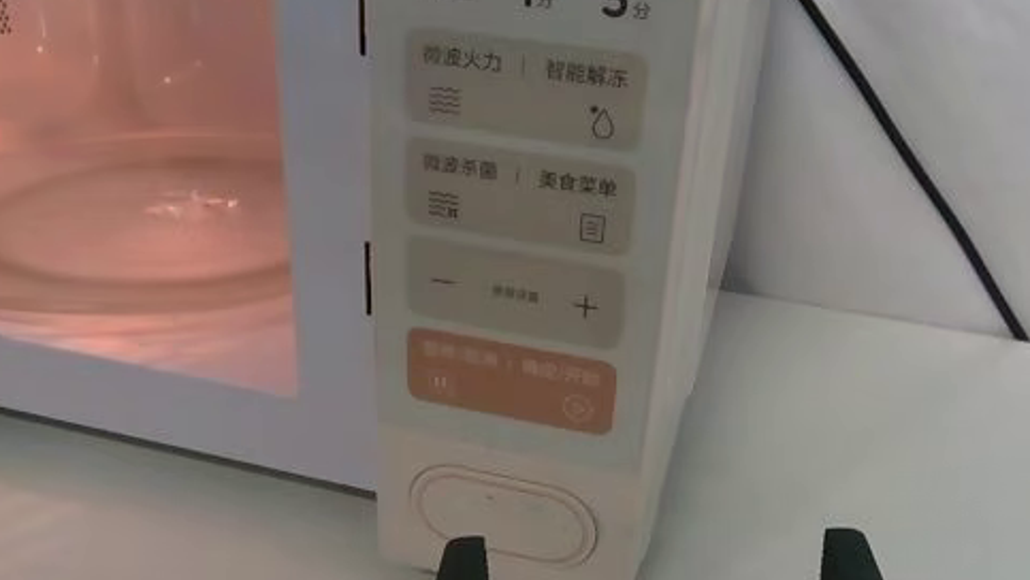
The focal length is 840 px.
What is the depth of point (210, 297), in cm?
33.7
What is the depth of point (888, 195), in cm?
47.3
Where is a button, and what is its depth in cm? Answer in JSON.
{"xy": [534, 521], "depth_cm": 24.2}
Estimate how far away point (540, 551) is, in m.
0.246
